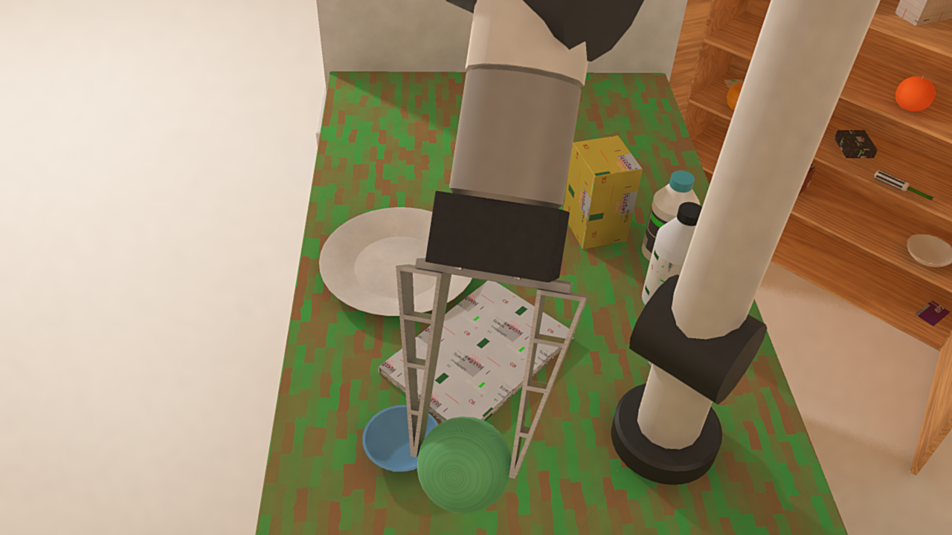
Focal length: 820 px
- In this picture, how far from the camera is the box located at (x=601, y=191)?
- Approx. 1.084 meters.
- How far off is the spot at (x=837, y=423) from the box located at (x=601, y=191)?
- Approx. 1.168 meters.
- Could you tell me how far apart the plate located at (x=375, y=257) and the bowl located at (x=392, y=439) really are?
- Approx. 0.297 meters.
- How distant is the spot at (x=809, y=452) from the book located at (x=480, y=354)?
- Approx. 0.393 meters.
- Give the depth of the plate located at (x=375, y=257) relative to the camera.
- Approx. 1.122 meters.
- dist the spot at (x=463, y=7) to the spot at (x=462, y=302)?
- Approx. 0.600 meters.
- What is the direct line distance between the spot at (x=677, y=240) and the spot at (x=790, y=357)?
- Approx. 1.224 meters.
